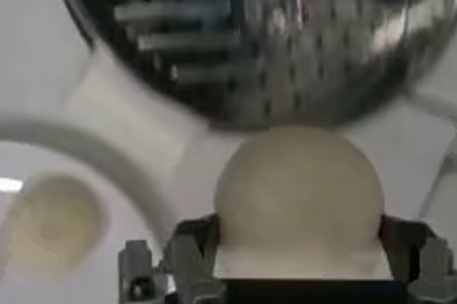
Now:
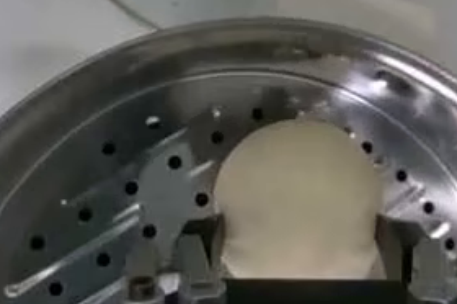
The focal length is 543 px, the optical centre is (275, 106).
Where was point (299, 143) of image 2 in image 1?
moved
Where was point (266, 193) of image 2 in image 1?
moved
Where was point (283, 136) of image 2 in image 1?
moved
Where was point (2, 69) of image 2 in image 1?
out of view
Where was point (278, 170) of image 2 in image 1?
moved
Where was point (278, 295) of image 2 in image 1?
on the gripper
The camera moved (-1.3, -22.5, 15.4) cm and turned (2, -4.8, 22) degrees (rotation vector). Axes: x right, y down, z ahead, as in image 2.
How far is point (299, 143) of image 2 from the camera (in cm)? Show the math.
In image 1: it moved, so can't triangulate
Estimated depth ≈ 23.3 cm
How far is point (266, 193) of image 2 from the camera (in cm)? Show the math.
In image 1: it moved, so can't triangulate
Estimated depth ≈ 22.8 cm
